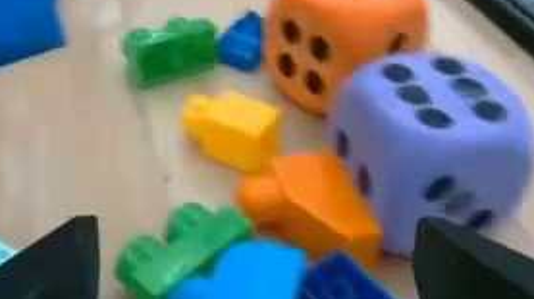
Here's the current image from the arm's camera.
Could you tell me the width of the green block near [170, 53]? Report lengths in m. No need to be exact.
0.04 metres
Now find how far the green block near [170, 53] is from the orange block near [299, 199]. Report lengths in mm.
167 millimetres
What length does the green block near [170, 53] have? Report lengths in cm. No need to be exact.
7 centimetres
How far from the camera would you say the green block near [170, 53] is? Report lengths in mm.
437 millimetres
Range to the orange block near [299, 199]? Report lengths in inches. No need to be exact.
12 inches
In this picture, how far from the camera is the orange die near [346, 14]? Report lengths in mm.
368 millimetres
